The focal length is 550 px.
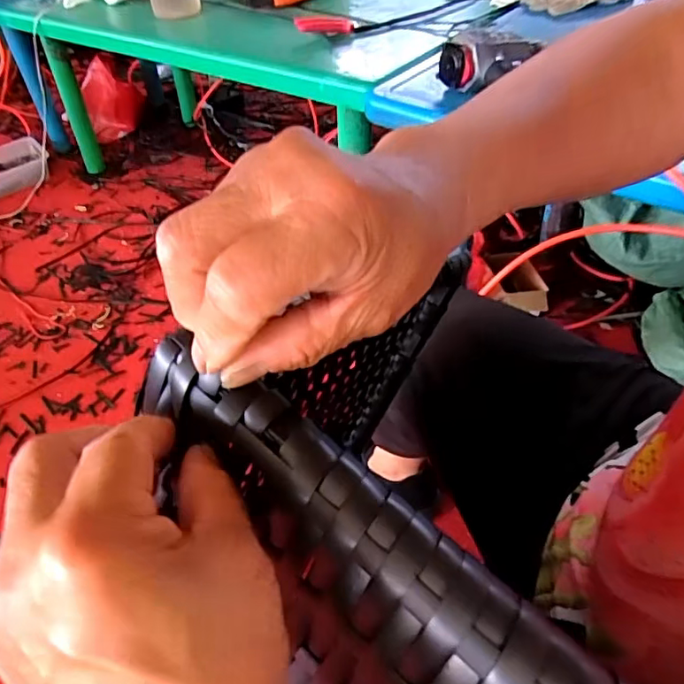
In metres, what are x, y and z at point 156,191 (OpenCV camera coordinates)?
(-0.596, -0.474, 1.667)

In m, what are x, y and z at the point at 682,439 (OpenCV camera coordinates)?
(0.142, 0.041, 0.253)

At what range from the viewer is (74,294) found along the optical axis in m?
1.29

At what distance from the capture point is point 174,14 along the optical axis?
123.4 centimetres

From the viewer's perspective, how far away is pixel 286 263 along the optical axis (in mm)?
144

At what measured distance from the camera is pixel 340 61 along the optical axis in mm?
903

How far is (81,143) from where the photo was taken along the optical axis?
1.70 metres

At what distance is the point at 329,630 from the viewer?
170 millimetres

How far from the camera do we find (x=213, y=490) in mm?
160

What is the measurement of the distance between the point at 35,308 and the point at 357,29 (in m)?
0.94

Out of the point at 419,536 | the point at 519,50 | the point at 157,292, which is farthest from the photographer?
the point at 157,292

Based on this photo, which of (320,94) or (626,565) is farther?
(320,94)

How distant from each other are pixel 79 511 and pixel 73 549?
10mm

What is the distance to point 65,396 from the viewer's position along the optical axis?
41.49 inches

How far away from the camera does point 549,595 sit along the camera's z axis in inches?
12.77

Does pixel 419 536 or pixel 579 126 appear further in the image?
pixel 579 126

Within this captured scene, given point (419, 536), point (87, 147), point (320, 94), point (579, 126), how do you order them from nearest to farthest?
point (419, 536) → point (579, 126) → point (320, 94) → point (87, 147)

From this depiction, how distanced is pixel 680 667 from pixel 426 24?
1.09m

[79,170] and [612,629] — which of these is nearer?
[612,629]

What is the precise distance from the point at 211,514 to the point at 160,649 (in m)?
0.04

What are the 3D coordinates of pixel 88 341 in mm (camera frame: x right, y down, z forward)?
(-573, -1, 1163)

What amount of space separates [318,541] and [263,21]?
1.25 m

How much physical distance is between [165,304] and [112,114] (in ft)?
3.85
